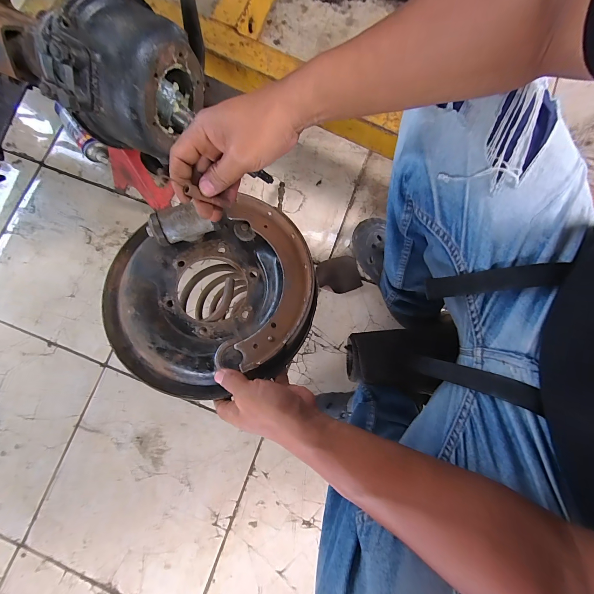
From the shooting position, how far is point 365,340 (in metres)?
0.482

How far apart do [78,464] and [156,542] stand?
24.3 cm

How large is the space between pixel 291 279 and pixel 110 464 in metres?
0.623

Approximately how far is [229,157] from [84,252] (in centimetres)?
65.4

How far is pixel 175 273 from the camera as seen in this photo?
38.1 cm

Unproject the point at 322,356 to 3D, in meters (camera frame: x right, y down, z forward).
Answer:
(0.059, 0.138, 0.658)

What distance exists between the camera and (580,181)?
0.960 feet

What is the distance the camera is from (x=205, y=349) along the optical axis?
35.2cm

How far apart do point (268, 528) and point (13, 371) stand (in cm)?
68.9

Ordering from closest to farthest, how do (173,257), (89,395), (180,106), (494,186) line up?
(494,186) → (173,257) → (180,106) → (89,395)

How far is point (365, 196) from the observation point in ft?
2.360

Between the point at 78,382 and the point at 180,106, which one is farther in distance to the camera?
the point at 78,382

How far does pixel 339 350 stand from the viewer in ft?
2.158

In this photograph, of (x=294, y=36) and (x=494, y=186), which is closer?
(x=494, y=186)

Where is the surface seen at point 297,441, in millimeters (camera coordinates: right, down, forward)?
(0, 131, 255)

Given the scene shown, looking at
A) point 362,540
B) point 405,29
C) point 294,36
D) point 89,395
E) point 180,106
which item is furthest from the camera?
point 294,36

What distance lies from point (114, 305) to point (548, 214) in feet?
1.711

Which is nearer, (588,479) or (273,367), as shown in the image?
(588,479)

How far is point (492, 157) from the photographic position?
0.934ft

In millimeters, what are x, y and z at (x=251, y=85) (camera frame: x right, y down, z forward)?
(-103, -474, 632)

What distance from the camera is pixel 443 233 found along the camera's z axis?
1.082 feet

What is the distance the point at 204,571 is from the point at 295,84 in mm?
854

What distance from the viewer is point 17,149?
2.444ft
